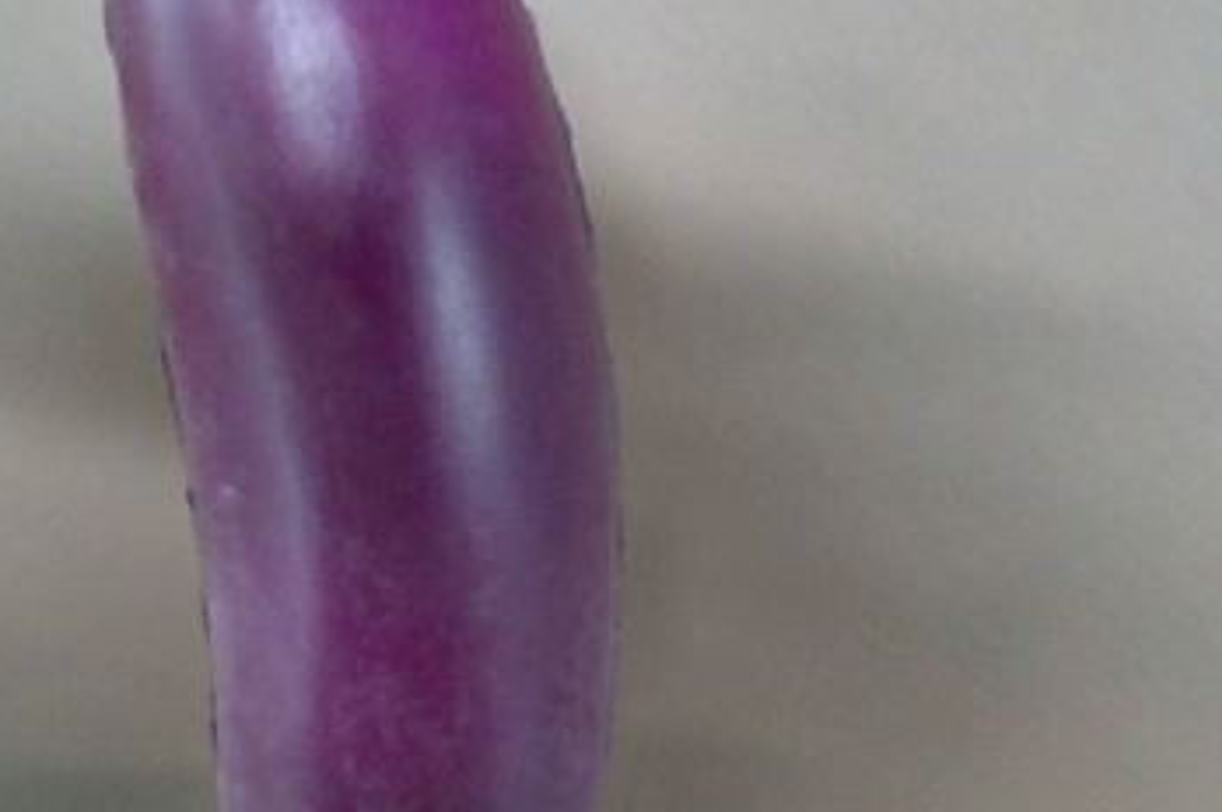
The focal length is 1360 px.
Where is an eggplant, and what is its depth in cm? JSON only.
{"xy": [348, 141], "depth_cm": 9.1}
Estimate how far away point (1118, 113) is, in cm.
17.9
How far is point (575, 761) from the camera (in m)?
0.121
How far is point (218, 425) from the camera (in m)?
0.106
